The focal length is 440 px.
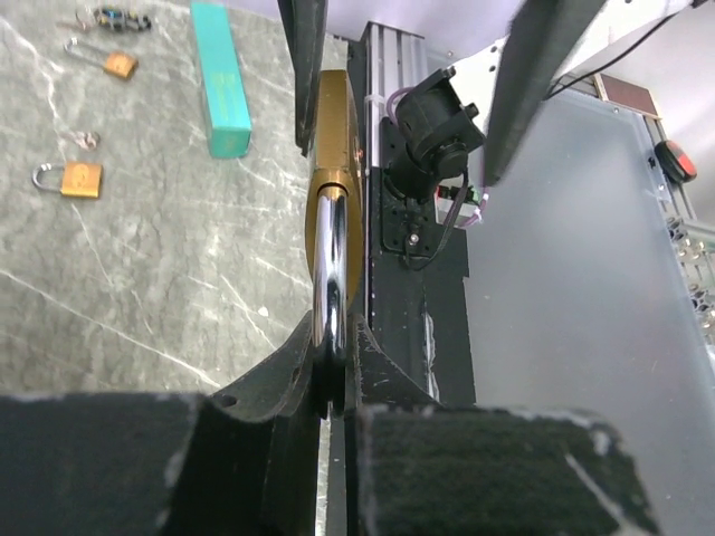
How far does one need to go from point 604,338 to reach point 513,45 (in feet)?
1.635

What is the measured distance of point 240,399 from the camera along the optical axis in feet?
0.248

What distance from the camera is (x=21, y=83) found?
447 mm

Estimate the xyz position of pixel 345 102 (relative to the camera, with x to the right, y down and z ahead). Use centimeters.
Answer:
(-0.3, -4.9, 12.7)

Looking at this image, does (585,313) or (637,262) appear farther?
(637,262)

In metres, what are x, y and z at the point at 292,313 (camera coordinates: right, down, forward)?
(-0.064, 0.042, 0.438)

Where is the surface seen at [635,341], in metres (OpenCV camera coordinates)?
(0.365, 0.092, 0.567)

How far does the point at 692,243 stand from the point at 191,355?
747 mm

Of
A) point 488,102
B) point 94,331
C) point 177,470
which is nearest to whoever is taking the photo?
point 177,470

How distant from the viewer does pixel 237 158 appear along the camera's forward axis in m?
0.492

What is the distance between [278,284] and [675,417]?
51.2cm

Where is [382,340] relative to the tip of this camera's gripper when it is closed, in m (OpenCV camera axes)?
(0.033, 0.054, 0.305)

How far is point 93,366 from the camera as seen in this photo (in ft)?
1.195

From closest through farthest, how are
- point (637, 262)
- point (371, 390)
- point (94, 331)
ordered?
point (371, 390), point (94, 331), point (637, 262)

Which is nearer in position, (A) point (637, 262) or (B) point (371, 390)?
(B) point (371, 390)

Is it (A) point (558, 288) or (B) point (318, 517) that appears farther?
(A) point (558, 288)

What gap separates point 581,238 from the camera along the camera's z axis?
61.4 cm

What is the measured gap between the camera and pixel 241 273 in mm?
438

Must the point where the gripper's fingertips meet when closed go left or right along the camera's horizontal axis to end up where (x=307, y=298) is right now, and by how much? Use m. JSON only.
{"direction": "left", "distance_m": 0.044}

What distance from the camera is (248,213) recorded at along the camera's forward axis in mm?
468

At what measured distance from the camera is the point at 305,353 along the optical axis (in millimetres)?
103

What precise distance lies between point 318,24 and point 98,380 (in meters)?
0.347

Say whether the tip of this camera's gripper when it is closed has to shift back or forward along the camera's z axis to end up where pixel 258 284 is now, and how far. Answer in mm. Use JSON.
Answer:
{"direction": "forward", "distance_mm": 290}

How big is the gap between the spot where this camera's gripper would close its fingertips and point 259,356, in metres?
0.282

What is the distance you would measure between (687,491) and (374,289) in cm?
43.0

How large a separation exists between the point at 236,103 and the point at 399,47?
321mm

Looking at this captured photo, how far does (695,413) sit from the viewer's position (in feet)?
1.802
